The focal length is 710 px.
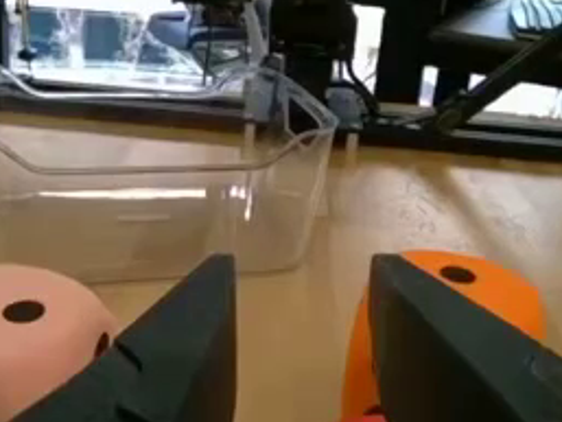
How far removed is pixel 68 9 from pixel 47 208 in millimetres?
2636

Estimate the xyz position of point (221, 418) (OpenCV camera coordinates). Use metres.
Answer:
(-0.007, 0.025, 0.087)

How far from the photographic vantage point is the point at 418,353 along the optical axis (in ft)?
0.283

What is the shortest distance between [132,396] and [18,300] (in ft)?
0.787

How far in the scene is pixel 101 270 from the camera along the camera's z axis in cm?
45.1

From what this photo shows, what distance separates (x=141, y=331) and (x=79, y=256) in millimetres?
383

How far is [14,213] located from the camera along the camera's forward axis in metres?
0.429

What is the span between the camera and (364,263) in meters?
0.497

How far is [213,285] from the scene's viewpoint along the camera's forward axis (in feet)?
0.309

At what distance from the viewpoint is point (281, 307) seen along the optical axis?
17.04 inches

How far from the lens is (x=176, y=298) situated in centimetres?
8.8

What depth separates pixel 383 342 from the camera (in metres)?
0.099

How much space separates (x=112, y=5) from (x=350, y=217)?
8.243ft

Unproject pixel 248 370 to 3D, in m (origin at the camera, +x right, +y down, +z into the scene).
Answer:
(-0.018, 0.083, 0.376)

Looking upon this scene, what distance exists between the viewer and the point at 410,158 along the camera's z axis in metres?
0.715

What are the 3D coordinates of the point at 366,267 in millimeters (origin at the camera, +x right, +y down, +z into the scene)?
(56, 38, 490)

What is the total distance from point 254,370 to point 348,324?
7.2cm
